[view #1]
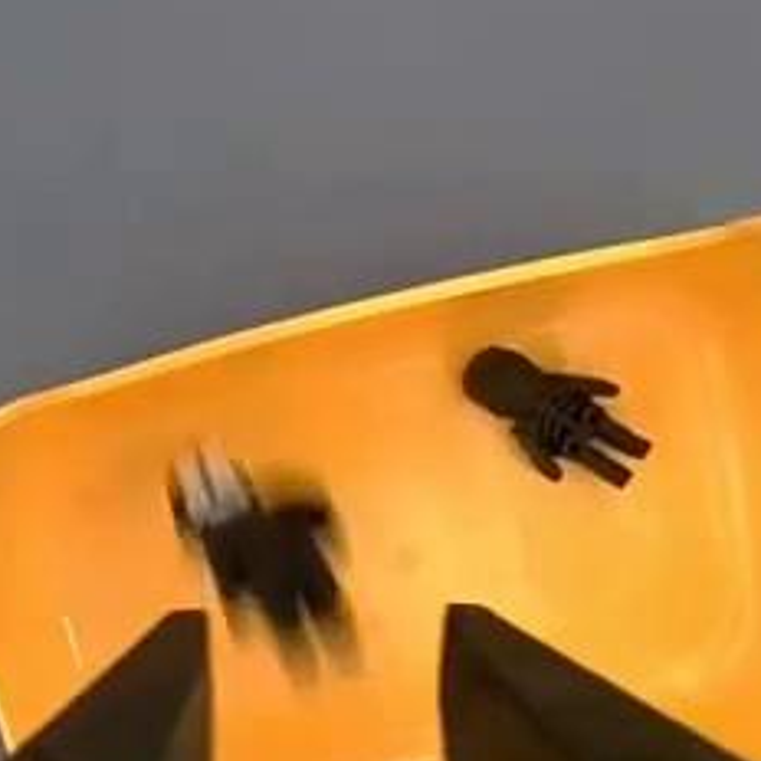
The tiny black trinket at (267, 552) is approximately 2.6 cm in width.
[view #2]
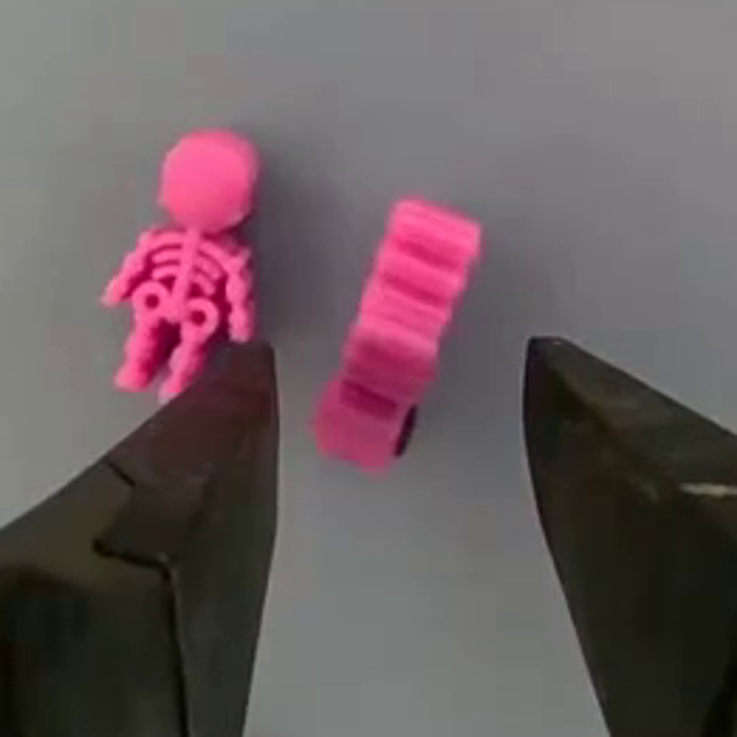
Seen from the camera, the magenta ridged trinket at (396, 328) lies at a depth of 10.7 cm.
